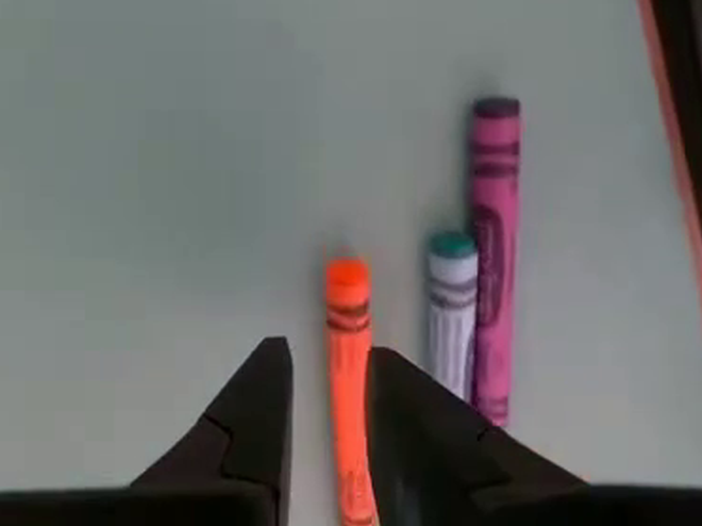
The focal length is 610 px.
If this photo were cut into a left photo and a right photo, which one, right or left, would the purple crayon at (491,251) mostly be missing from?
left
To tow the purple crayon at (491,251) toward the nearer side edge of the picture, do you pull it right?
yes
